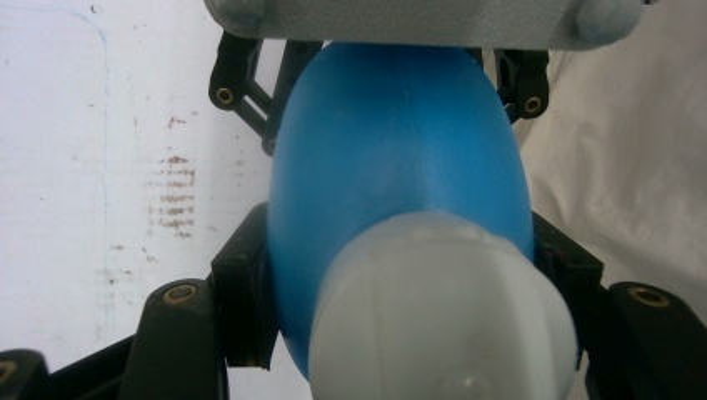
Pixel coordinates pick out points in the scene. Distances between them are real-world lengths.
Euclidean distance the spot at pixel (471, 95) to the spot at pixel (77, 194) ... 36.0 cm
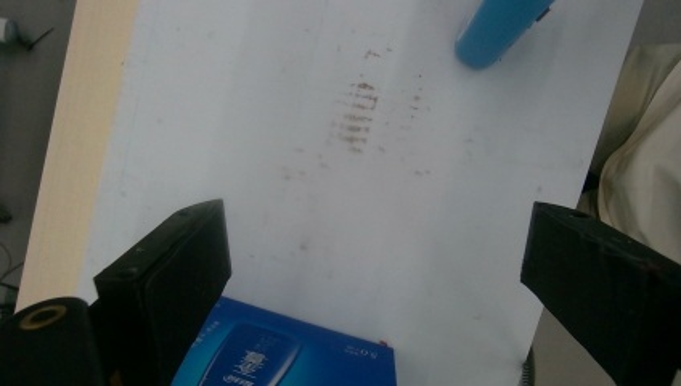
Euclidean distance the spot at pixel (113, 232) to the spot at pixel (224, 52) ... 24.1 cm
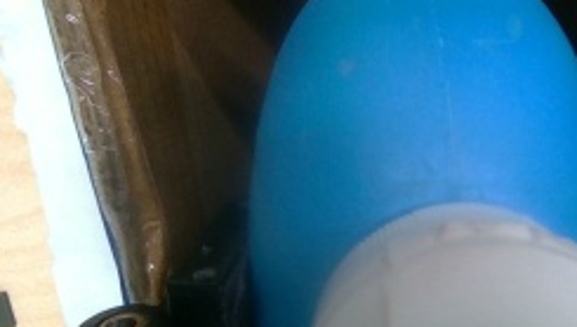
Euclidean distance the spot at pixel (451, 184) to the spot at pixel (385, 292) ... 2.1 cm
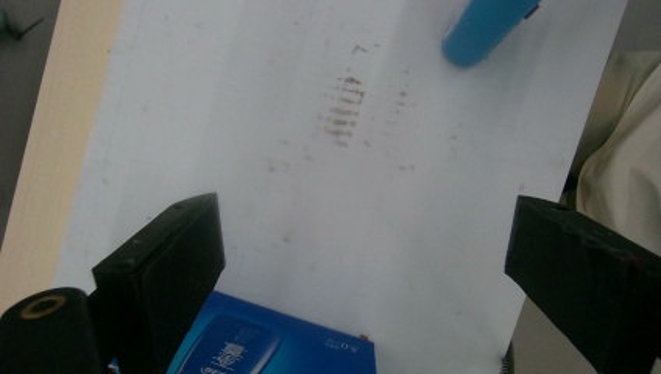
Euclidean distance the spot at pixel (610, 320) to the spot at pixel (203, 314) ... 32.6 cm
